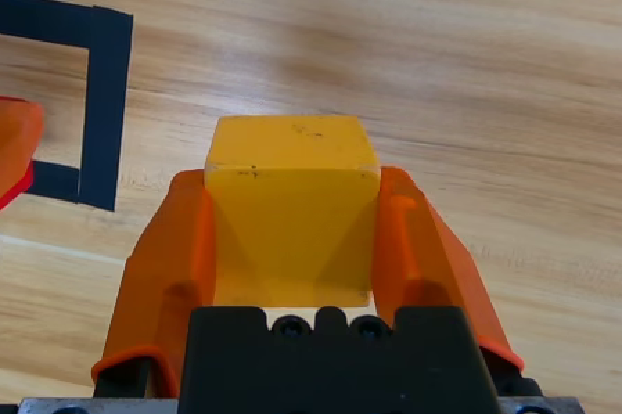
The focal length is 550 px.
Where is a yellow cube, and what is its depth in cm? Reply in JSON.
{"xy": [291, 182], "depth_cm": 13.2}
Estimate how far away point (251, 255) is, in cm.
14.1
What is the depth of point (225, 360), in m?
0.08
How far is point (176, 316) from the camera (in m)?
0.10
